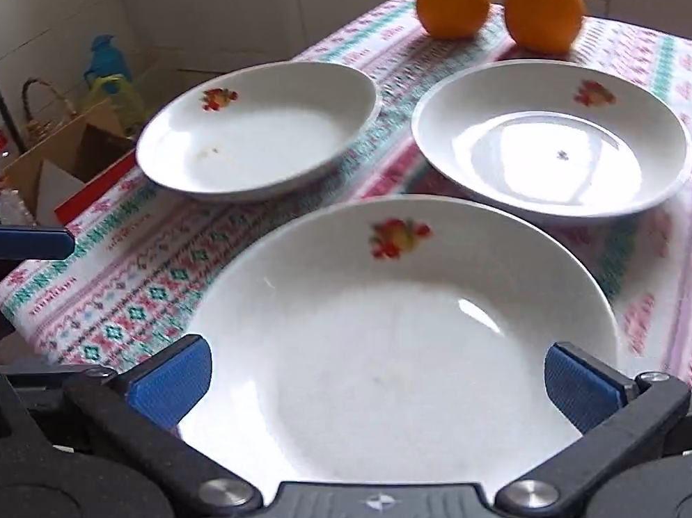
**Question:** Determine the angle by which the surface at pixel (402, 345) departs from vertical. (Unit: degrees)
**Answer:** 88°

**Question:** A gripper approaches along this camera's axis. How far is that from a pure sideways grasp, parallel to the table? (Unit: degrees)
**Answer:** 44°

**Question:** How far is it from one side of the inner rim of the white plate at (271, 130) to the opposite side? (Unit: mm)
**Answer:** 169 millimeters

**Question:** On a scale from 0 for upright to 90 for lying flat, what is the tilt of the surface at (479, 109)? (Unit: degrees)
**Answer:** 52°

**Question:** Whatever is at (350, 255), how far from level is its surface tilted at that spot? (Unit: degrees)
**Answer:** 41°

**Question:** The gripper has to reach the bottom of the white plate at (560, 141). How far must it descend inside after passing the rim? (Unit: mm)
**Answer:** 29 millimeters

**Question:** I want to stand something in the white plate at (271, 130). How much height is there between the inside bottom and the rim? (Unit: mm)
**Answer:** 28 millimeters

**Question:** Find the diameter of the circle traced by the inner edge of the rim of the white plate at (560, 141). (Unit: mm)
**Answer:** 171 millimeters

